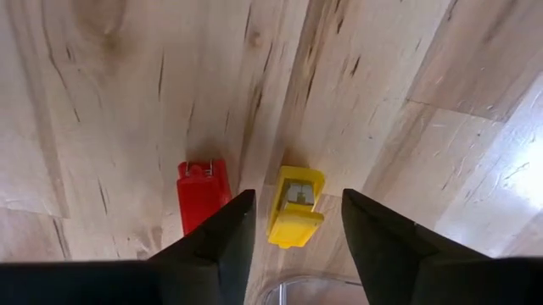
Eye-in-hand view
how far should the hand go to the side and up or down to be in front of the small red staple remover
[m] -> 0.037 m to the left; 0.006 m up.
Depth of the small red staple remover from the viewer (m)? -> About 0.101 m.
